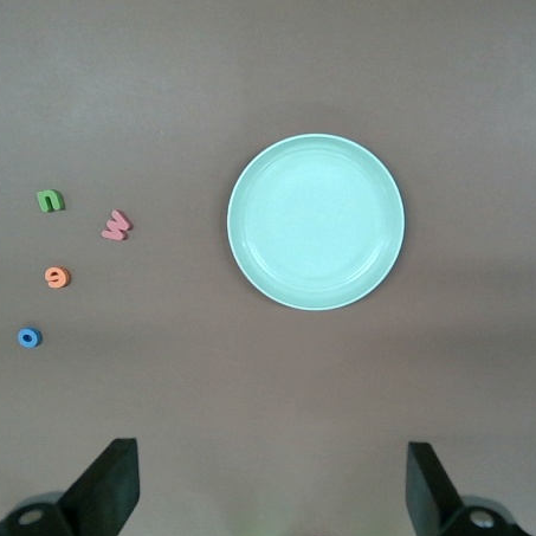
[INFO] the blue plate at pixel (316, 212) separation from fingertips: 15.6 inches
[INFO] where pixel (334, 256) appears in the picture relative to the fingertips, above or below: above
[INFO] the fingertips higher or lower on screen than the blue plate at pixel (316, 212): lower
